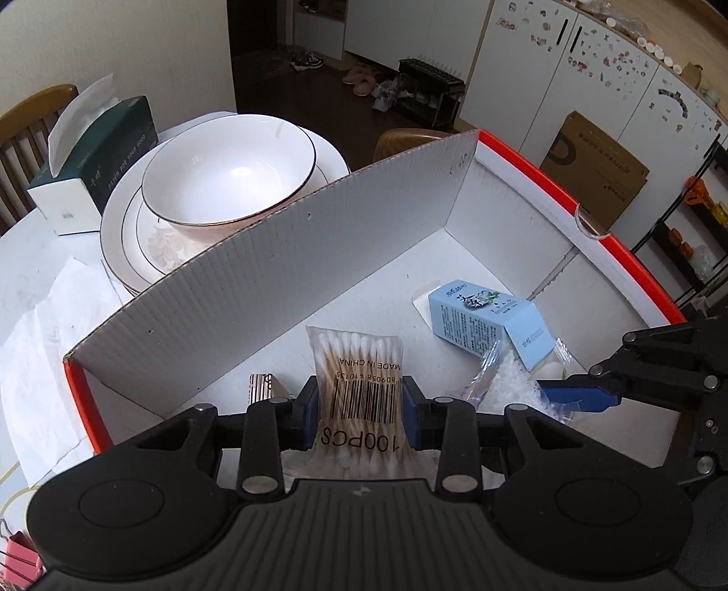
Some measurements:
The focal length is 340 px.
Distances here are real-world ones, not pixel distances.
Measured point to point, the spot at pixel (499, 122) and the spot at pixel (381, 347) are 1837 millimetres apart.
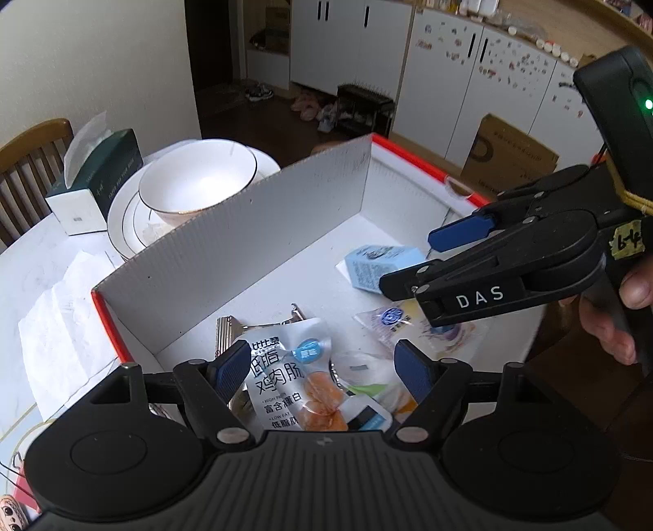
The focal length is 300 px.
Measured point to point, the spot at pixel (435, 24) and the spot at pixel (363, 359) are 1809 millimetres apart.
